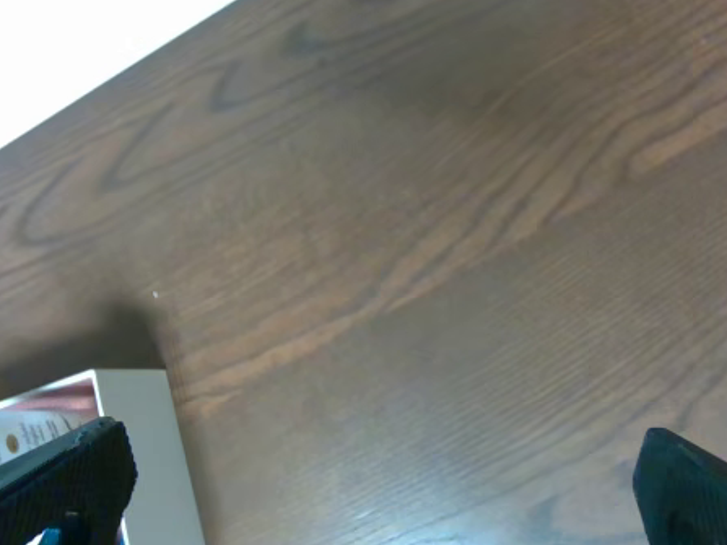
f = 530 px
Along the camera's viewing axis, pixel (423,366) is 422 mm out.
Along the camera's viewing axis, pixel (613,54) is 432 mm out.
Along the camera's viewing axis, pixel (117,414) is 391 mm out.
